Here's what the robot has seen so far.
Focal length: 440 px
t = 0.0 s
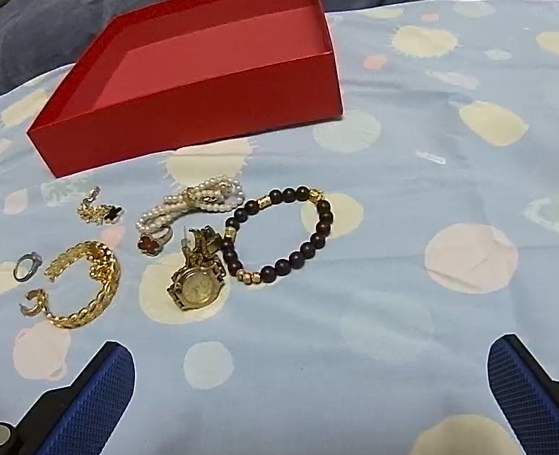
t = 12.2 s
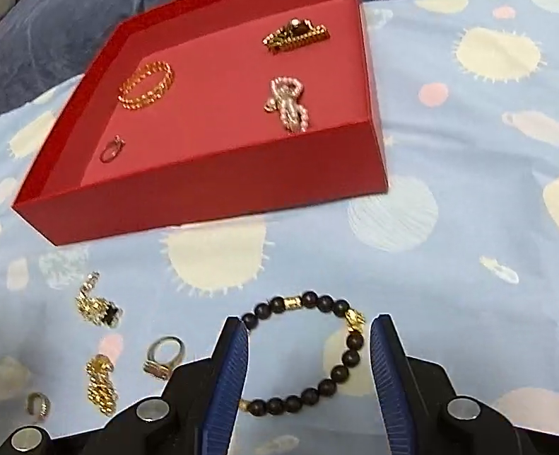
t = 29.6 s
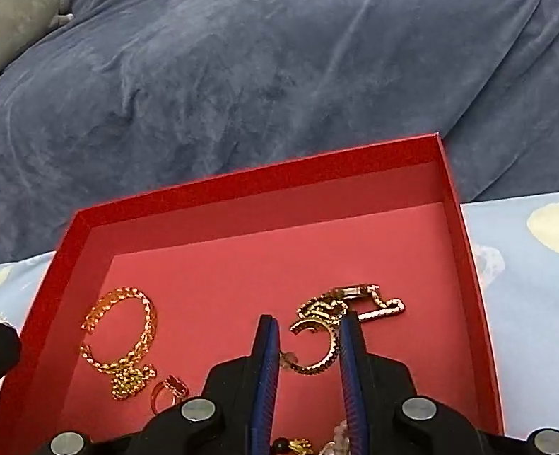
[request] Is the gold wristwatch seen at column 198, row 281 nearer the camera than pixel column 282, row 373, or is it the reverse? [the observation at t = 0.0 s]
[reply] Pixel column 282, row 373.
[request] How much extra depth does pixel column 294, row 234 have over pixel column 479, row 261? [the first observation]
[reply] 3.7 centimeters.
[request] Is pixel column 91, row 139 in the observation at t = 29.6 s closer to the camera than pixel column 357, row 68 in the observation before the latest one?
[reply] Nope.
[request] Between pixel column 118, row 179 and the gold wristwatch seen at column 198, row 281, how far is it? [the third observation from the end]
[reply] 12.5 centimeters.
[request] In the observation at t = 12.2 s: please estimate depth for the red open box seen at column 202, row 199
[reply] 23.4 centimeters.
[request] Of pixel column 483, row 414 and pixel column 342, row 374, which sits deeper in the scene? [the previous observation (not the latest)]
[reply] Pixel column 342, row 374.
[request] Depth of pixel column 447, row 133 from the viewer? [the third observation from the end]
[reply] 26.5 centimeters.
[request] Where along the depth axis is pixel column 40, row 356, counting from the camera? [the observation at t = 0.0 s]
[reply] 21.1 centimeters.
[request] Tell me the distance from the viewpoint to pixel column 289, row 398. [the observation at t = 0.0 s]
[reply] 17.4 centimeters.
